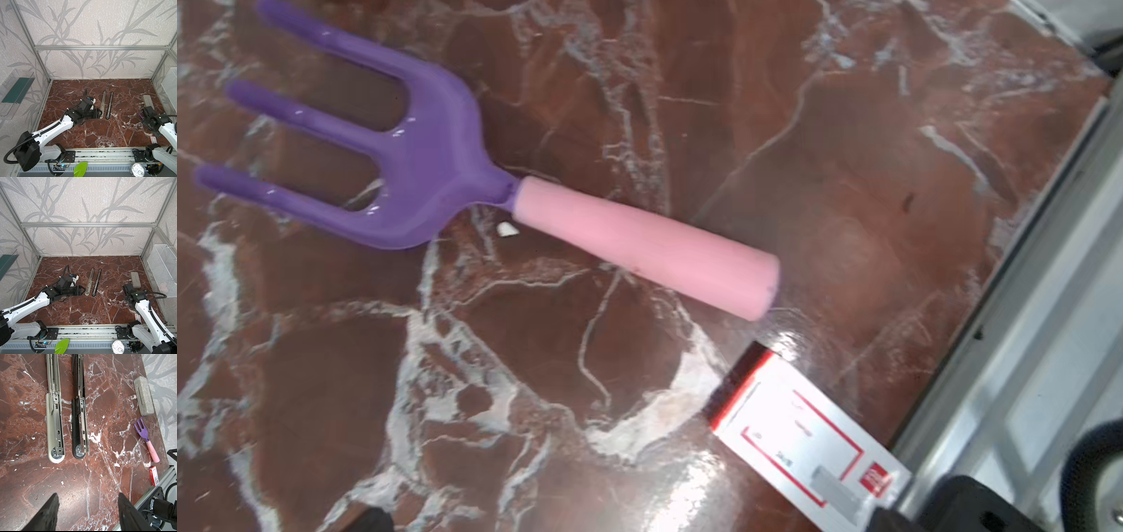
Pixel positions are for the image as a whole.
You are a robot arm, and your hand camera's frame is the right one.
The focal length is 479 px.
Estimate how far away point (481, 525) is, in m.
0.194
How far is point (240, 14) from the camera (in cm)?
19.3
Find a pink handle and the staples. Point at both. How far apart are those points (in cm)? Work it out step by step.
Pink handle: at (649, 248), depth ≈ 17.6 cm
Staples: at (808, 445), depth ≈ 18.8 cm
Gap across the image ≈ 9.6 cm
Depth gap = 18.8 - 17.6 = 1.2 cm
Distance = sqrt(gap across the image^2 + depth gap^2) = sqrt(9.6^2 + 1.2^2) = 9.7 cm
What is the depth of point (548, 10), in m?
0.197
